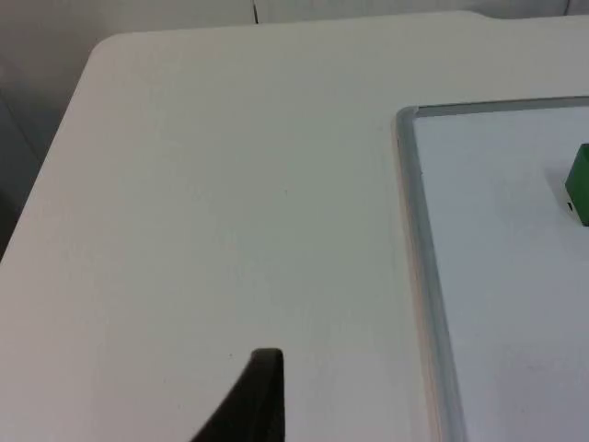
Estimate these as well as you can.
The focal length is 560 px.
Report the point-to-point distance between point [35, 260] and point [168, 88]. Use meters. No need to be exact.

0.26 m

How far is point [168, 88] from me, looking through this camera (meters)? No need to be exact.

0.66 m

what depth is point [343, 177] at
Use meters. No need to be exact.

0.54 m

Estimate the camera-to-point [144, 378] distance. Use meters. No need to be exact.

0.42 m

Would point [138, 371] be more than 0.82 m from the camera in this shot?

Nope

